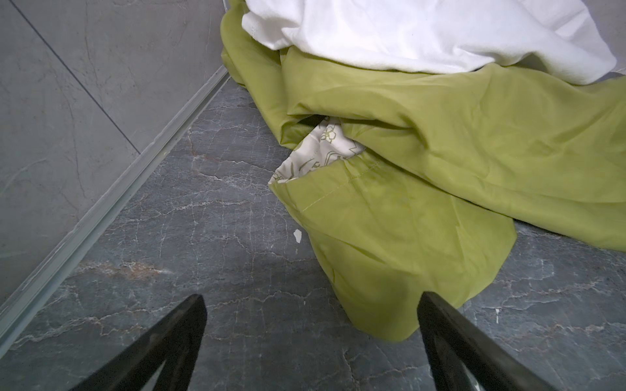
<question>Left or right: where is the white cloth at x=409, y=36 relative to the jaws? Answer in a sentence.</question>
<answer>It's right for the white cloth at x=409, y=36.</answer>
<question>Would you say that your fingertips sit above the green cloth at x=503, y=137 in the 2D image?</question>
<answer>No.</answer>
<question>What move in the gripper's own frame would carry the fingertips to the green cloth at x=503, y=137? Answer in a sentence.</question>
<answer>You'd move 12.4cm to the right, 5.1cm up and 7.6cm forward.</answer>
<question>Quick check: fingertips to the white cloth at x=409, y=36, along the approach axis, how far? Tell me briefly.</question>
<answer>14.0cm.</answer>
